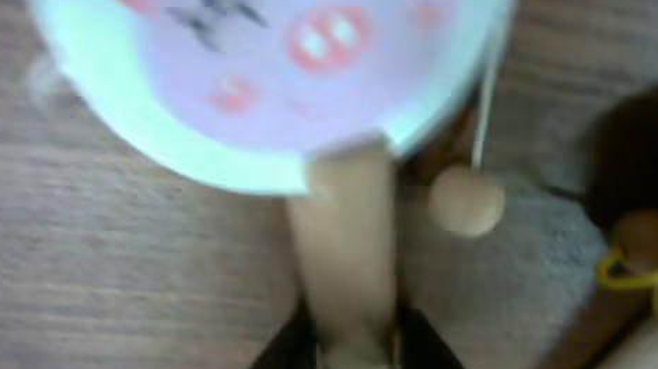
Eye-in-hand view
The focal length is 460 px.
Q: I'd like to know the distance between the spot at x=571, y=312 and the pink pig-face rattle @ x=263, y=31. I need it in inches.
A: Approx. 3.5 in
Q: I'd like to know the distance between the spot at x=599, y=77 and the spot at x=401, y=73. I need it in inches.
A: Approx. 1.3 in
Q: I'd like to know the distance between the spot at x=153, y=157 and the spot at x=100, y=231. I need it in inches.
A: Approx. 0.8 in
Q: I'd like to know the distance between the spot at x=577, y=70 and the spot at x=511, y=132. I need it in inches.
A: Approx. 0.5 in
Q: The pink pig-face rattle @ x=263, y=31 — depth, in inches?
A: Approx. 2.3 in
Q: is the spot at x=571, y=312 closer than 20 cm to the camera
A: Yes
